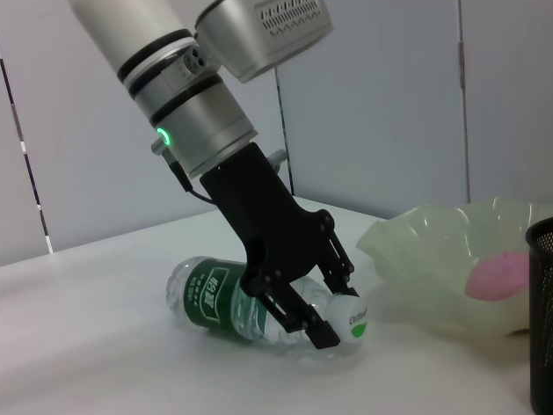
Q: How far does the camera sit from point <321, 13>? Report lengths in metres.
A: Maybe 0.314 metres.
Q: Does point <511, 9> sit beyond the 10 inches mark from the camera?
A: yep
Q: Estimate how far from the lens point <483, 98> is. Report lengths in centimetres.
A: The depth is 54.3 centimetres.
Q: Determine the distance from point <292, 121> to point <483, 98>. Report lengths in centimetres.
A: Roughly 38.9 centimetres in a straight line.
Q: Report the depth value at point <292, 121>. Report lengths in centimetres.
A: Roughly 88.4 centimetres.
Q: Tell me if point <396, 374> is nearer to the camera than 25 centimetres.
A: nope
